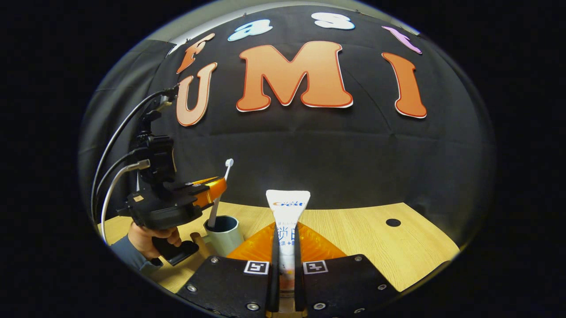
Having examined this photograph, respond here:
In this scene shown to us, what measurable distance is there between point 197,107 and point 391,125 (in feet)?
2.297

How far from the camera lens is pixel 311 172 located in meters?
0.420

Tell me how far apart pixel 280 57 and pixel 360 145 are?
0.411 m

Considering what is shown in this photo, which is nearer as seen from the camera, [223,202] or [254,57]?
[254,57]

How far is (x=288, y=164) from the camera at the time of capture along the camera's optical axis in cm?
42.9

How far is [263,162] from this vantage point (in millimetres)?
444

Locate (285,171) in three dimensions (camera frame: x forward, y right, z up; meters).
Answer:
(0.436, 0.003, -0.030)

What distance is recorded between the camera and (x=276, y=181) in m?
0.451

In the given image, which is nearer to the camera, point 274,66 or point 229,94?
point 274,66

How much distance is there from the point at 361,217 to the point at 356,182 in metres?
0.128

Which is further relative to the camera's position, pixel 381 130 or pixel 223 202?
pixel 223 202

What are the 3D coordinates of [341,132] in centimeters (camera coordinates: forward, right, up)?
(36.9, 15.9, 9.8)

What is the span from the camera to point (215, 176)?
50.2 cm

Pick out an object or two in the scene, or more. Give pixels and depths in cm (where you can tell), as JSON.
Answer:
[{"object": "light wooden desktop", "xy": [353, 234], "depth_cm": 28.8}, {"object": "pale grey-green cup", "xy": [225, 236], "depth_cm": 19.9}, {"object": "white toothpaste tube", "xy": [287, 210]}, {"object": "toothbrush", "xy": [214, 213]}]

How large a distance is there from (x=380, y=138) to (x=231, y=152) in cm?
48.2

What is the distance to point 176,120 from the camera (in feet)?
1.646

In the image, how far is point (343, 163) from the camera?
39.1 cm

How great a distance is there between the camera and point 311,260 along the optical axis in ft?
0.227
